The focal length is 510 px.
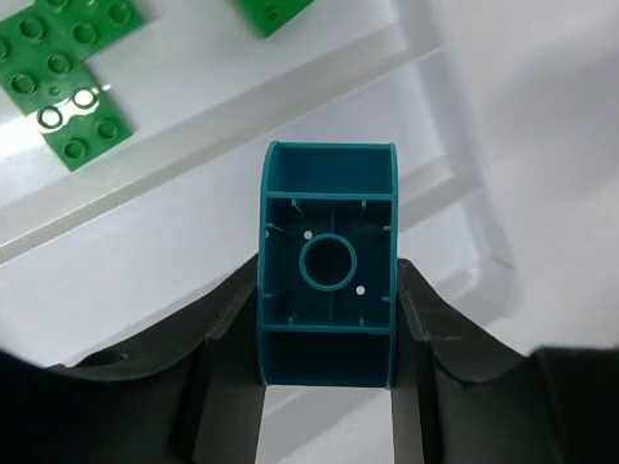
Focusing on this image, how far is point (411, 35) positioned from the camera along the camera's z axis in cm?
26.7

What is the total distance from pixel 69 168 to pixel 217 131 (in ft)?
0.225

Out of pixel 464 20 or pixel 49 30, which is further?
pixel 464 20

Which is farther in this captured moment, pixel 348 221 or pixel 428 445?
pixel 348 221

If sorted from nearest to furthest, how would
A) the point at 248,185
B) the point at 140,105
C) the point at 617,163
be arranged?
the point at 140,105, the point at 248,185, the point at 617,163

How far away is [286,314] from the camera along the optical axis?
124 millimetres

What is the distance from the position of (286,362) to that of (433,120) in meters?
0.203

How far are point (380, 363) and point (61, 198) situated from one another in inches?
7.23

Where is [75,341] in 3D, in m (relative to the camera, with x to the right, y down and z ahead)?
(-0.117, 0.055, 0.265)

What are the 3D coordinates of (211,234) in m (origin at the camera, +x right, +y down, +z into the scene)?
(-0.051, 0.001, 0.269)

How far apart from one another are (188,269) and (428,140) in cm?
15.2

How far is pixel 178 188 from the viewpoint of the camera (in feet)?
0.843

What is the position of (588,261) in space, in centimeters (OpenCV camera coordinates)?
(21.0, 2.3, 36.6)

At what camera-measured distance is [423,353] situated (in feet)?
0.258

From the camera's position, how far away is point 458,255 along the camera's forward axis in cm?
32.3

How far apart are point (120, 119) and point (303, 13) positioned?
0.332 ft

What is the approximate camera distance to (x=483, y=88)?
0.296 m

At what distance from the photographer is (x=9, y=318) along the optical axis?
0.252 meters

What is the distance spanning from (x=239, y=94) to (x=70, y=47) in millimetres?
76

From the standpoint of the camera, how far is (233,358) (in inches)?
3.85

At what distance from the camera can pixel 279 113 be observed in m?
0.260

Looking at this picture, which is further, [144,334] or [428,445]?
[144,334]

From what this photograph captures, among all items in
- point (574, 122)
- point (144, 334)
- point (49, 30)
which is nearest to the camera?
point (144, 334)
